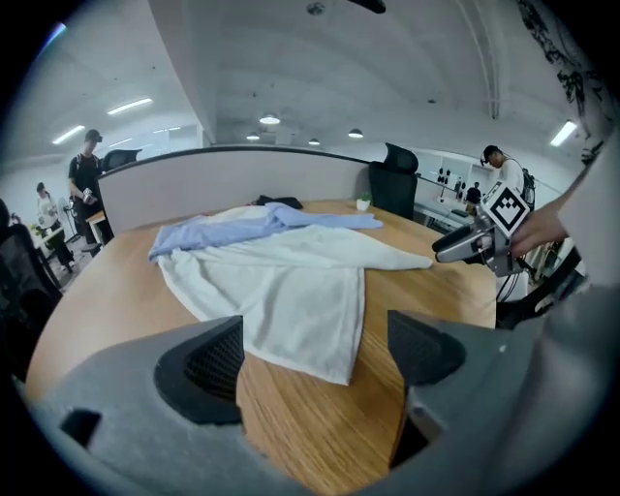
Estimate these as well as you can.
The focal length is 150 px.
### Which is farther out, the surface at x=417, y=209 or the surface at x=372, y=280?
The surface at x=417, y=209.

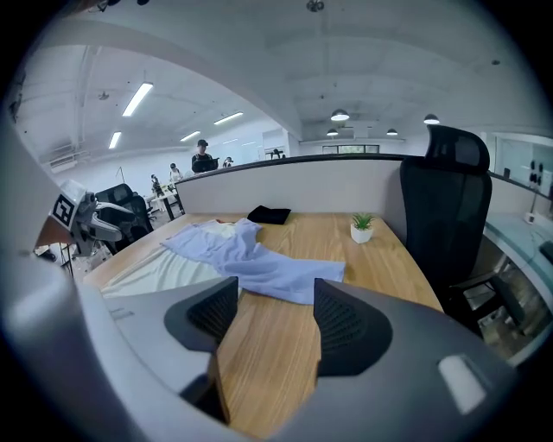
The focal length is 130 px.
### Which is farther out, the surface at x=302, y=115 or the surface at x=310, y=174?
The surface at x=302, y=115.

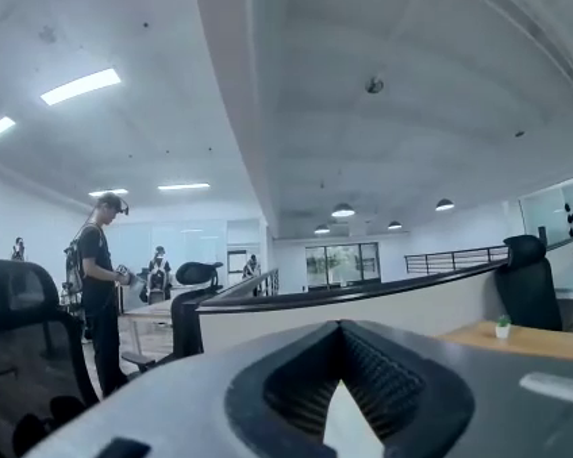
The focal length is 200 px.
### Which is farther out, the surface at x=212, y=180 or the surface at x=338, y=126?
The surface at x=212, y=180.

